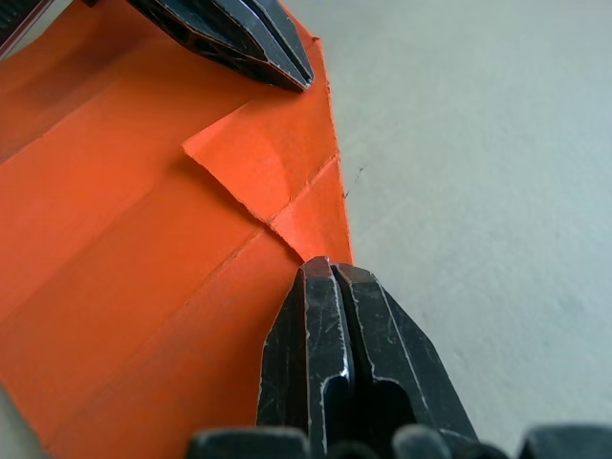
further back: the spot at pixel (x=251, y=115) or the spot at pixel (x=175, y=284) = the spot at pixel (x=251, y=115)
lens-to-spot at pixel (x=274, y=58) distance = 118 millimetres
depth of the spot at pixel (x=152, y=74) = 142 millimetres
